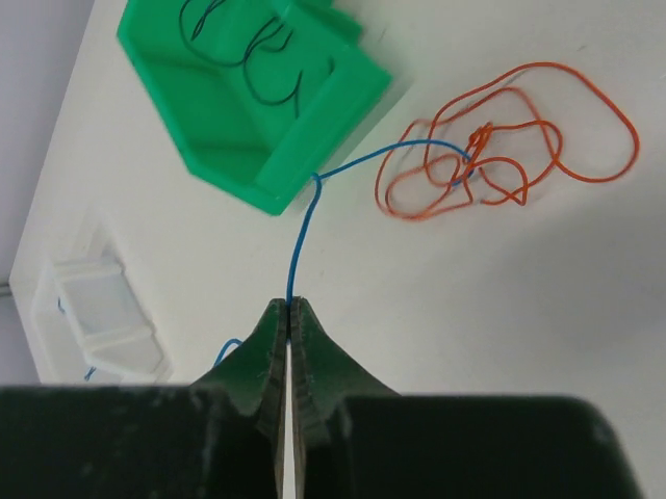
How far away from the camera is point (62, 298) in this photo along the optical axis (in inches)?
17.47

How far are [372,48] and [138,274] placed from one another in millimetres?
359

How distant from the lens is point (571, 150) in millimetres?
225

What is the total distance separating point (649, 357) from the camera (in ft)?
0.699

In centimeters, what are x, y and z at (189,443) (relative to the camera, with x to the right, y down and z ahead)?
(-1.0, 1.3, 3.0)

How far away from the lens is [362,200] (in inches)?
11.88

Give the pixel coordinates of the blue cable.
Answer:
(298,247)

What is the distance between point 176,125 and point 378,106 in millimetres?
133

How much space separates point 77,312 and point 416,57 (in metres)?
0.399

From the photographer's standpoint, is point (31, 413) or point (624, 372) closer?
point (31, 413)

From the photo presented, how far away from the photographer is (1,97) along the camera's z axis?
1.815ft

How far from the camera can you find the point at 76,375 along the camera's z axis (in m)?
0.506

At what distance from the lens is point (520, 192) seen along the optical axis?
0.240 metres

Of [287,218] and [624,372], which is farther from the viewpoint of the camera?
[287,218]

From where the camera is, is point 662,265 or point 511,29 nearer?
point 662,265

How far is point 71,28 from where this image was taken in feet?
1.745

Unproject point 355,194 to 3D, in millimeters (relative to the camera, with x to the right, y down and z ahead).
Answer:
(14, -37, 305)

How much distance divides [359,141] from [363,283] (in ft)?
0.308
